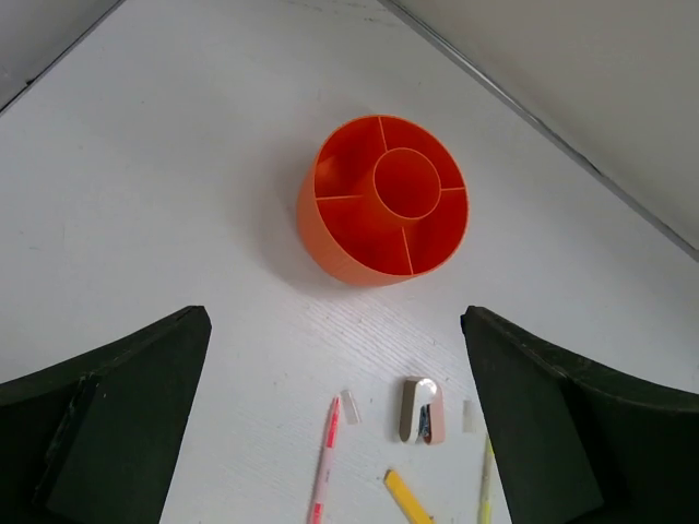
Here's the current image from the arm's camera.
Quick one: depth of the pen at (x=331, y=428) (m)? 0.404
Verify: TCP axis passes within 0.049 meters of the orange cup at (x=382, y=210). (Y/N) N
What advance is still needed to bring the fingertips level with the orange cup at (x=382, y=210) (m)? 0.169
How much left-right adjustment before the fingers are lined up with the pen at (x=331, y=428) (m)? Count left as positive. 0.014
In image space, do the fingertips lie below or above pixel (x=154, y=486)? above
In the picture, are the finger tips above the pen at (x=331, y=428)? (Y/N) Y
